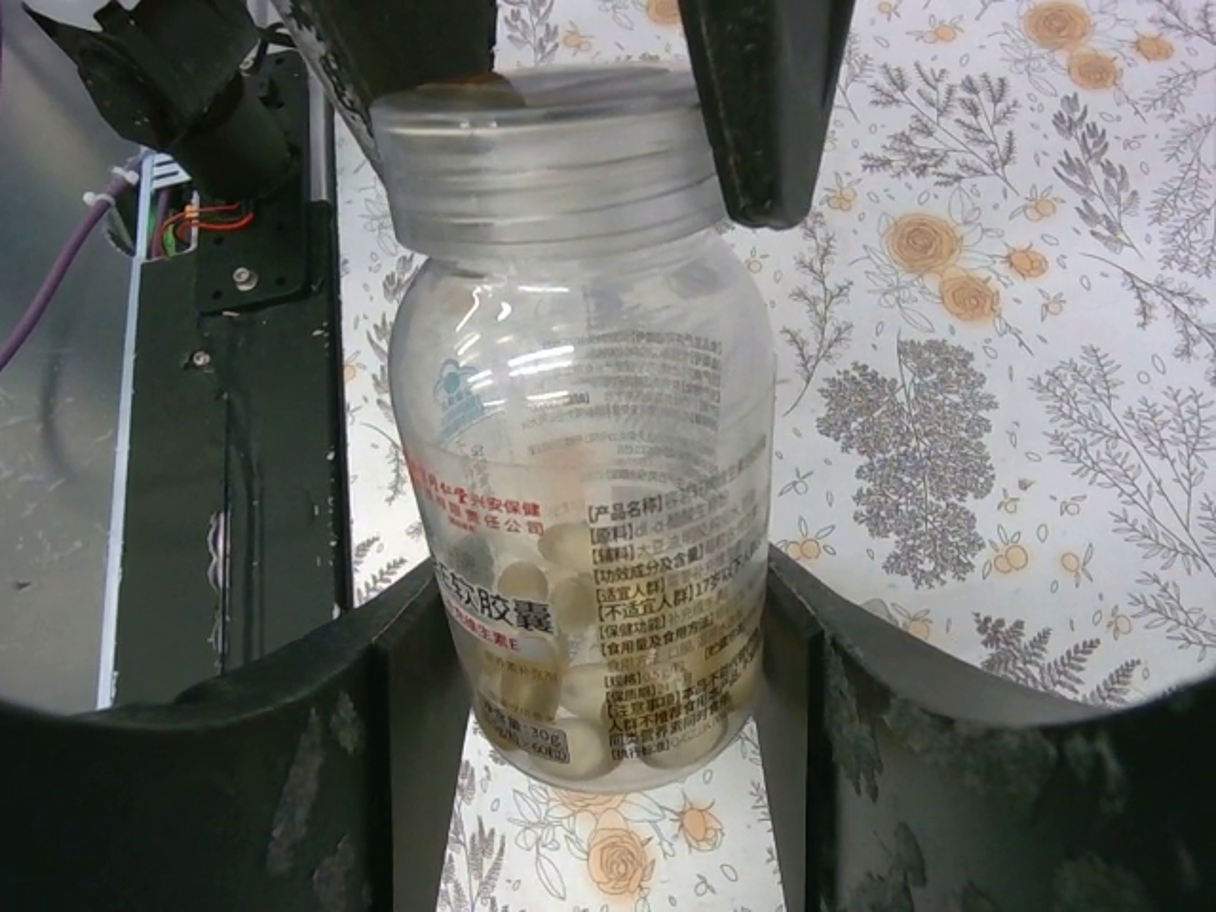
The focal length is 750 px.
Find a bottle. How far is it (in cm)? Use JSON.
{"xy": [580, 350], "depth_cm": 8.0}
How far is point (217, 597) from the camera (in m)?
0.386
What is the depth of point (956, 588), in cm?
35.0
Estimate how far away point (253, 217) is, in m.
0.461
